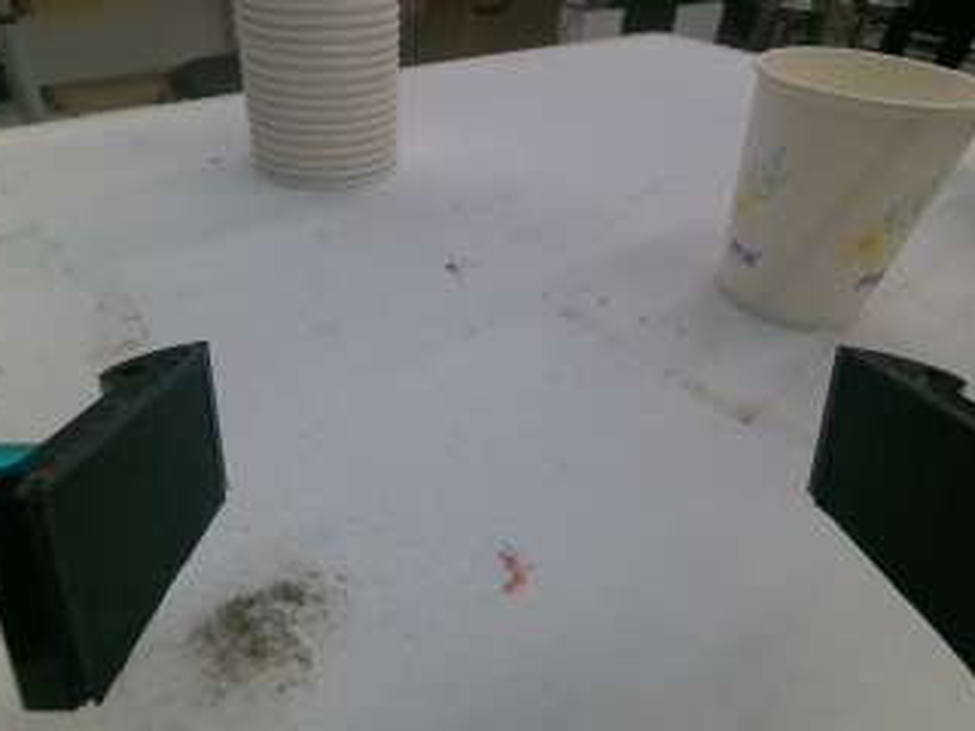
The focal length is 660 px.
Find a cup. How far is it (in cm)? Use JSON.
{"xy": [866, 117], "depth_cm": 19.0}
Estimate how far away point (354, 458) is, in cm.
17.4
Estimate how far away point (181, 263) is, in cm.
24.9
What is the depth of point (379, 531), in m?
0.157
